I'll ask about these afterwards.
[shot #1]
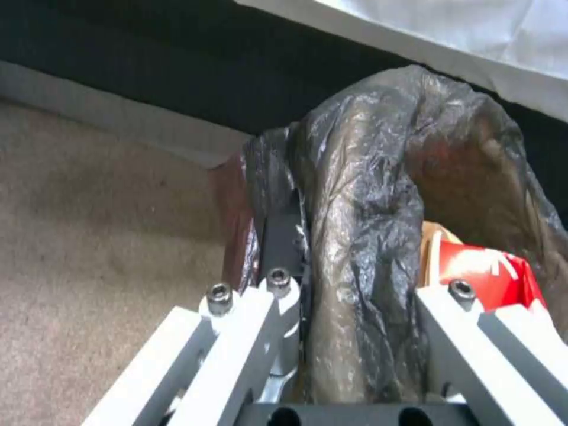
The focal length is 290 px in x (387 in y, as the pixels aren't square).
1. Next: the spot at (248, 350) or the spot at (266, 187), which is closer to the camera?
spot at (248, 350)
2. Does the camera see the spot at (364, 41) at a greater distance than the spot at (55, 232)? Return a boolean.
false
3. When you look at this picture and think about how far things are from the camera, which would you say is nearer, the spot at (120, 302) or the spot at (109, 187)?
spot at (120, 302)
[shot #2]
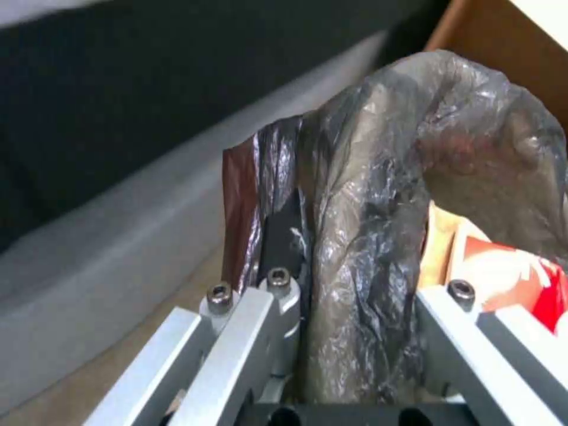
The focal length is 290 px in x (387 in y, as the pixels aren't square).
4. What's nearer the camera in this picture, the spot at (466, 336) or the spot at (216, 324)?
spot at (466, 336)
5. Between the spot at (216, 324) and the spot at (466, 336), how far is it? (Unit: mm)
70
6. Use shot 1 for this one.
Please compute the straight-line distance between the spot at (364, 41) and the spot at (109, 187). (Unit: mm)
451
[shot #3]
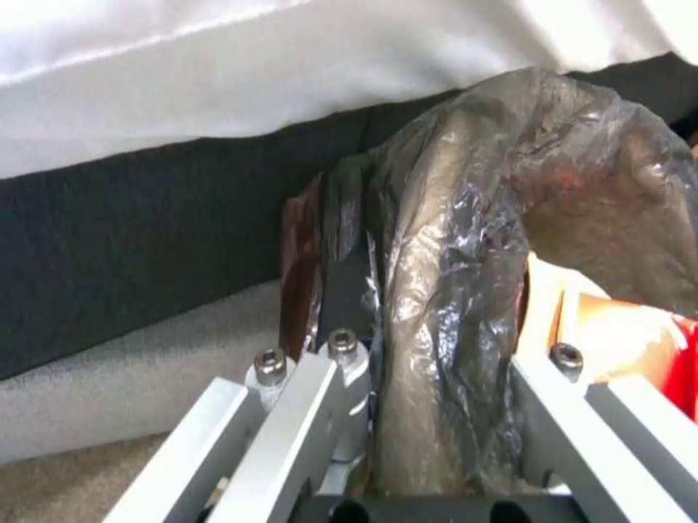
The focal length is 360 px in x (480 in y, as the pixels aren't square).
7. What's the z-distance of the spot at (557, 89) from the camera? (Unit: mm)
139
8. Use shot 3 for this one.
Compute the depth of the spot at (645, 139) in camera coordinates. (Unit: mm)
144
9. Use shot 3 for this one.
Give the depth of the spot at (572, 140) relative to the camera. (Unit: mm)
140
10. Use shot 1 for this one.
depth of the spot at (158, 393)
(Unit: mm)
69
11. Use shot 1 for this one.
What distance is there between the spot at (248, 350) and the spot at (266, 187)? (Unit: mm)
81
